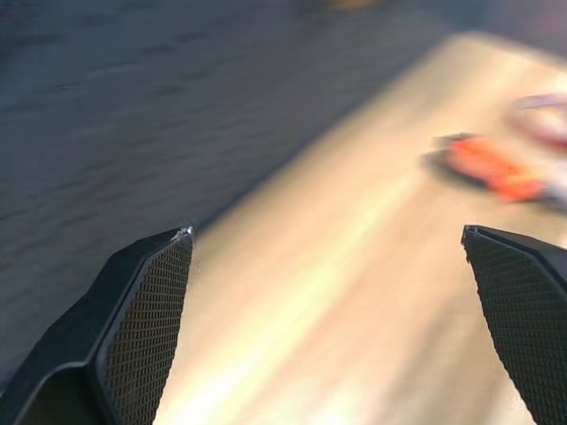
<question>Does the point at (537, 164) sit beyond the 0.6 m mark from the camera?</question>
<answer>No</answer>
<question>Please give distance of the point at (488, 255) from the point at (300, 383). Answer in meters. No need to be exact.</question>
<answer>0.20</answer>
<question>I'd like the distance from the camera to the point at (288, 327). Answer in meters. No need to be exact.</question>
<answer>0.28</answer>
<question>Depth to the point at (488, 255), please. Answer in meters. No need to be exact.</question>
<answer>0.09</answer>
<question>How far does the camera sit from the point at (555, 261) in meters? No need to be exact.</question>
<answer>0.07</answer>
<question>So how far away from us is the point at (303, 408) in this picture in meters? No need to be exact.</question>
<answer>0.25</answer>
